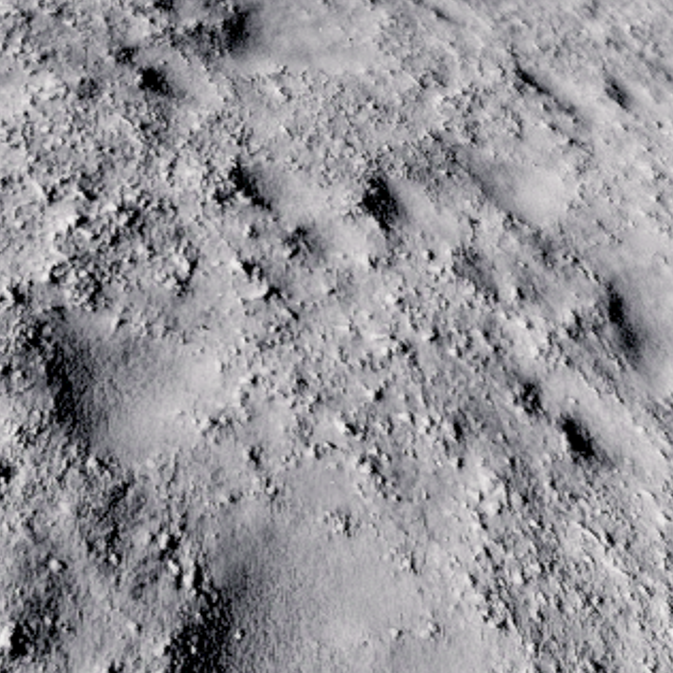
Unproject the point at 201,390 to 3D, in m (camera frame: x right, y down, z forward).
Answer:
(-0.74, 0.30, 3.62)

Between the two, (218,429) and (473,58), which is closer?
(218,429)

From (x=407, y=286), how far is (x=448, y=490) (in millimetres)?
1642

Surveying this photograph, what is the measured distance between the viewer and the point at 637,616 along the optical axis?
3.60 metres

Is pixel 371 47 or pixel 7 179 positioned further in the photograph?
pixel 371 47

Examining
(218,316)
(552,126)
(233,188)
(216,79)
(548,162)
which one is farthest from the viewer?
(552,126)

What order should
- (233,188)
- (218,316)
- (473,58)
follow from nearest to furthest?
(218,316) < (233,188) < (473,58)

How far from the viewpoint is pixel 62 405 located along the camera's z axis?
3.23 m

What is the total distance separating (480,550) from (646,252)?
362 centimetres

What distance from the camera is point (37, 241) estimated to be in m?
3.95

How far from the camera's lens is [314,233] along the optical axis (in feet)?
16.3

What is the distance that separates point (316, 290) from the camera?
4.54 meters

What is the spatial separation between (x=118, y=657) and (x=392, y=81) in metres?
5.92

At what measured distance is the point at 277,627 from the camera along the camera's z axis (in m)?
2.83

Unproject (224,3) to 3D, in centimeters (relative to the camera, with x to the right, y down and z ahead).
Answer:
(-112, -305, 703)

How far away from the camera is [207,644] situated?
266 cm

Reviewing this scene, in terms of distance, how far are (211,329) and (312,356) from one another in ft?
2.01

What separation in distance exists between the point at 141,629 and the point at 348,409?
175 centimetres

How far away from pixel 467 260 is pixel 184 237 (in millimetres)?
2124

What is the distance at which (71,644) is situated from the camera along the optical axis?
244cm

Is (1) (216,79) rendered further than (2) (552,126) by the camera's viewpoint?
No

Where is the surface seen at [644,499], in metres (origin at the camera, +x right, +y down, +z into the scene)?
(1.78, 0.99, 4.21)

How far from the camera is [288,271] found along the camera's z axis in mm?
4577
